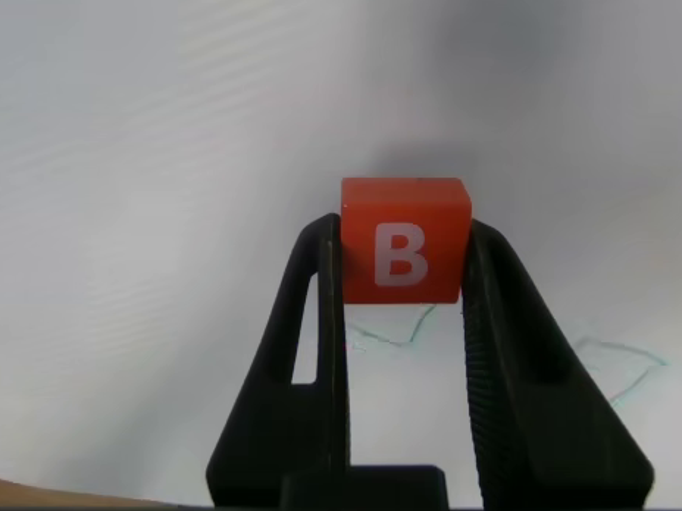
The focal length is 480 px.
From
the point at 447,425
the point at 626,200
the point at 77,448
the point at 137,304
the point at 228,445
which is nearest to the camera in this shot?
the point at 228,445

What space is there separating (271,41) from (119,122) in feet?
0.201

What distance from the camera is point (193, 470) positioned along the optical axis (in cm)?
28.5

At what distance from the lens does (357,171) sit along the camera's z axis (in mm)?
170

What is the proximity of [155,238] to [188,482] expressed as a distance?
178 millimetres

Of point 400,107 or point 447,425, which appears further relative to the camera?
point 447,425

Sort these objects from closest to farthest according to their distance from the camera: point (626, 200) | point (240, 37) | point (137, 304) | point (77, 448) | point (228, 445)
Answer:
point (228, 445) < point (240, 37) < point (626, 200) < point (137, 304) < point (77, 448)

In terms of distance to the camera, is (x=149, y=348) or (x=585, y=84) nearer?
(x=585, y=84)

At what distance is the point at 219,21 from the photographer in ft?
0.475

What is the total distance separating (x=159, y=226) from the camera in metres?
0.189

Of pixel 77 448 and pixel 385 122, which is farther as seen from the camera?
pixel 77 448

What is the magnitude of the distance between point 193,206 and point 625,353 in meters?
0.200

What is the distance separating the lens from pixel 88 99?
0.161 metres

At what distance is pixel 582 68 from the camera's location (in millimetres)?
145

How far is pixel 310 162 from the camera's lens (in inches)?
6.67

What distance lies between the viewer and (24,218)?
0.623ft

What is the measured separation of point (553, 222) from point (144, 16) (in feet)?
0.513

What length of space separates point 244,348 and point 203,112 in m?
0.112

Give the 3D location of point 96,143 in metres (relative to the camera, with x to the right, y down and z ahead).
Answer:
(-0.087, -0.040, 0.170)

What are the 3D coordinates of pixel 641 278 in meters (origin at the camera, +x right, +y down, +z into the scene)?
(0.123, 0.009, 0.189)

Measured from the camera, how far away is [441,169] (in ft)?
0.550

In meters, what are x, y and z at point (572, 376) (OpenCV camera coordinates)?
(0.039, 0.020, 0.078)

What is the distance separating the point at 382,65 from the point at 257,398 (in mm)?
113
